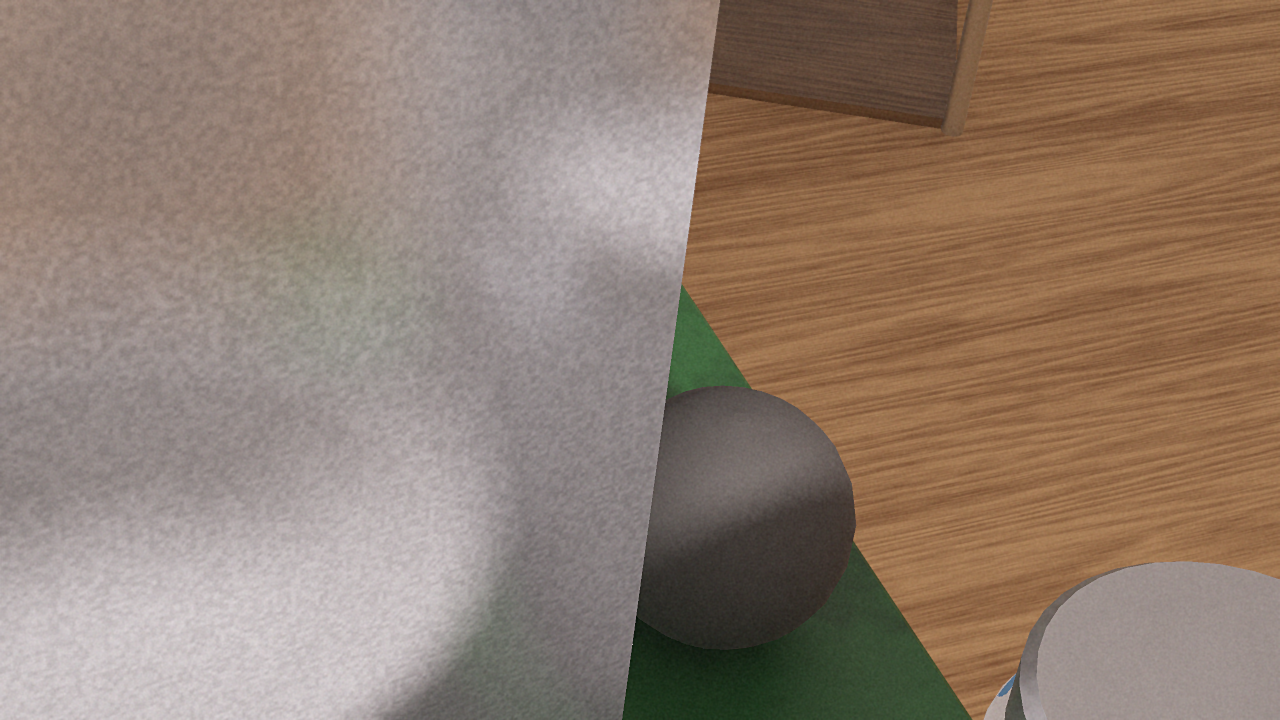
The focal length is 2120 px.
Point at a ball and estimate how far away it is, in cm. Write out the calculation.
Location: (742, 520)
Edge pixels: (735, 648), (770, 394)
Span in pixels = √((770 - 735)² + (648 - 394)²) = 256 px
Physical span ≈ 5.2 cm
Depth = focal length × physical span / span in pixels = 2120 × 5.2 / 256 = 43.1 cm
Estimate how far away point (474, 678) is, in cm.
32.2
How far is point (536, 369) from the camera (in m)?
0.289
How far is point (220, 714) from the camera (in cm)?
29.7
